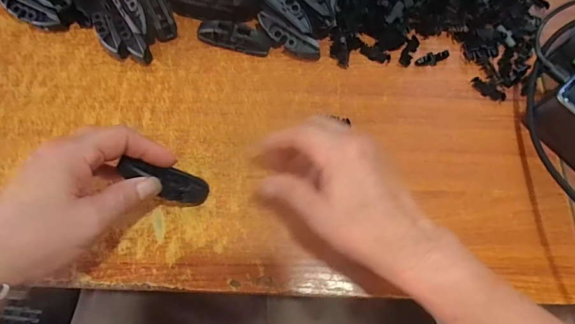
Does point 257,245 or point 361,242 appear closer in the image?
point 361,242

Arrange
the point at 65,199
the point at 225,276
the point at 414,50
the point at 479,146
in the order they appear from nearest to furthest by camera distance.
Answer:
the point at 65,199
the point at 225,276
the point at 479,146
the point at 414,50

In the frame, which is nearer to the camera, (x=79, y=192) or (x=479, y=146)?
(x=79, y=192)

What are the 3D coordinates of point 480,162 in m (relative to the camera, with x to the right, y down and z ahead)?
(0.176, 0.000, 0.346)

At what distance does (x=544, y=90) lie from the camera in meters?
0.376

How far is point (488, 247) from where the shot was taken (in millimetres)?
324

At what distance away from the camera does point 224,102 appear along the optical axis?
361mm

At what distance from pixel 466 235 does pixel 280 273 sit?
0.533 feet

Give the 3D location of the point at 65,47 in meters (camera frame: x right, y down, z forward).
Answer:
(-0.220, -0.114, 0.379)

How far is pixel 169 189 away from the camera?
297mm

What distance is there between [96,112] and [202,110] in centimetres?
9.7

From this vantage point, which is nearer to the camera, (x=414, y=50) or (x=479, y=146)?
(x=479, y=146)

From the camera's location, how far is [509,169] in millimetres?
345

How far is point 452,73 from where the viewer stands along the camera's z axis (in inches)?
15.02

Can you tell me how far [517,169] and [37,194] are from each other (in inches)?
14.87

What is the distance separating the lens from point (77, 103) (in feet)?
1.171

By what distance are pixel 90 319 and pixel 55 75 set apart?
0.241 meters

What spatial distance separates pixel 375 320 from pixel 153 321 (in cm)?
22.6

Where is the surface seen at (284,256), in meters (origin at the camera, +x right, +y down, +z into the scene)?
(-0.002, 0.078, 0.316)

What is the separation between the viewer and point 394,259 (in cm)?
23.5

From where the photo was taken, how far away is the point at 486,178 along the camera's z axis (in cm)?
34.0

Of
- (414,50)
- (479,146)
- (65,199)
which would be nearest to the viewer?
(65,199)

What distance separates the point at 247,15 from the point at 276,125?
121 mm
